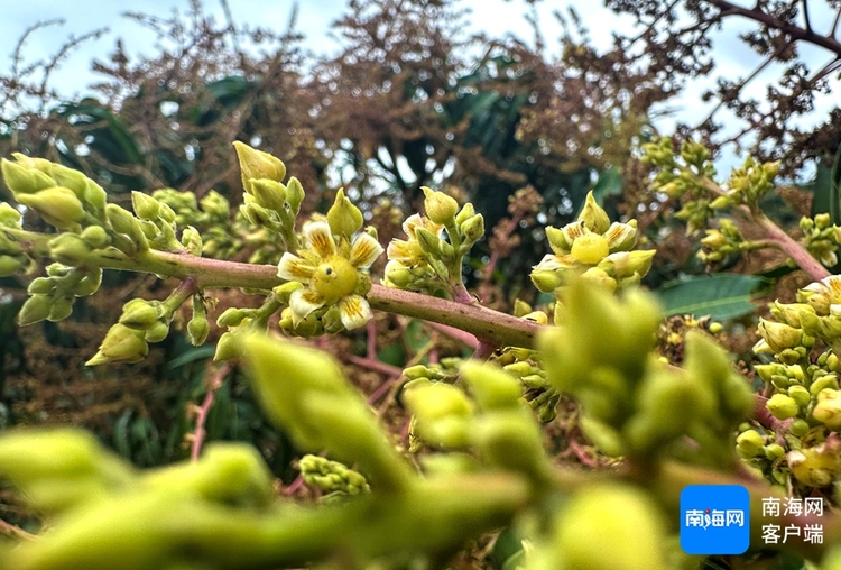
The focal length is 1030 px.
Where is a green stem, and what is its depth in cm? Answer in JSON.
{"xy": [776, 236], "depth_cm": 13.2}
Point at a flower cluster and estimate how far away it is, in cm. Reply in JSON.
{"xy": [592, 251], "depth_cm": 9.7}
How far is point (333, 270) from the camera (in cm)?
9.6
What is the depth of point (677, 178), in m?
0.140
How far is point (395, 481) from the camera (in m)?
0.061
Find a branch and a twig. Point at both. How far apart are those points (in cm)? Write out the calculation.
Branch: at (269, 277), depth ≈ 9.7 cm
Twig: at (206, 408), depth ≈ 17.6 cm
Gap in the image plane ≈ 3.1 cm
Depth gap = 17.6 − 9.7 = 7.9 cm
Total distance = √(gap in the image plane² + depth gap²) = √(3.1² + 7.9²) = 8.5 cm
